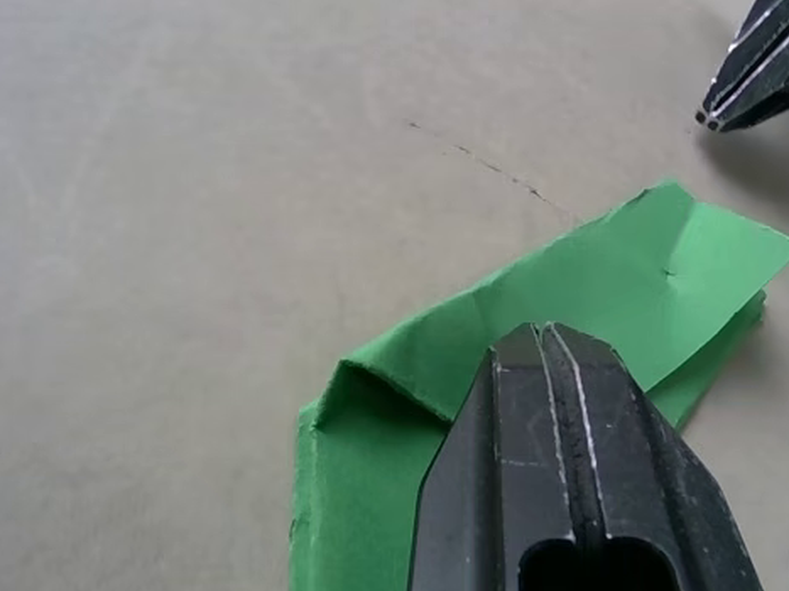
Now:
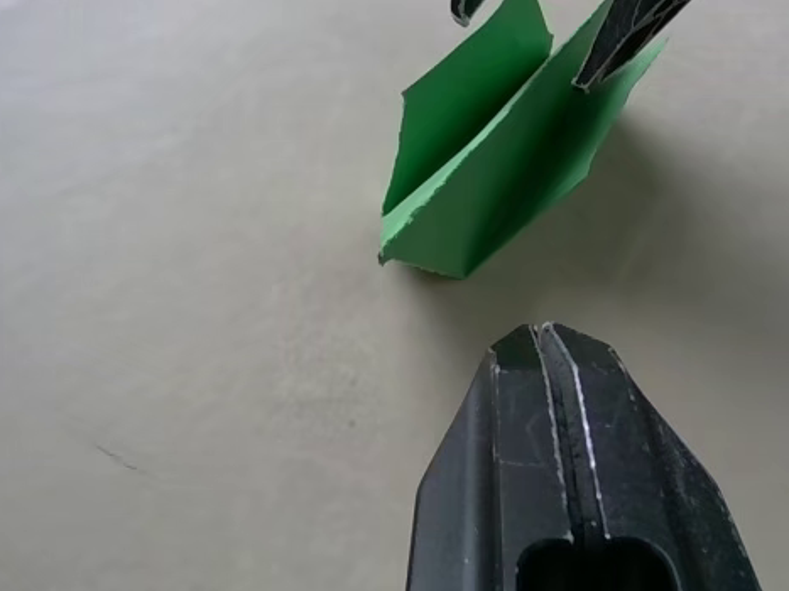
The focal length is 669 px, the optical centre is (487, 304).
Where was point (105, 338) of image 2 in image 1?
out of view
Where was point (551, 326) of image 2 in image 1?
on the gripper
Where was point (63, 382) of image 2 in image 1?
out of view
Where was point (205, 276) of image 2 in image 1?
out of view
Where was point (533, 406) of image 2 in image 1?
on the gripper
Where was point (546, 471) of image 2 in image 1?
on the gripper
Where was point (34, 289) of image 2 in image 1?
out of view
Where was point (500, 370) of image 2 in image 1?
on the gripper
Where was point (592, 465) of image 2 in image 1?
on the gripper
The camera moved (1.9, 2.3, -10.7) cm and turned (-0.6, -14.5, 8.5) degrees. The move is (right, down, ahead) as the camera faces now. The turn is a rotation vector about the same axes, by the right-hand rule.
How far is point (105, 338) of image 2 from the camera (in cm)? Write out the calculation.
Match in image 1: out of view, so can't triangulate
Depth by eye: about 14.9 cm
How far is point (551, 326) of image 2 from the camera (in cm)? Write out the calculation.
Match in image 1: it moves with the camera, so can't triangulate
Depth by eye: about 8.6 cm
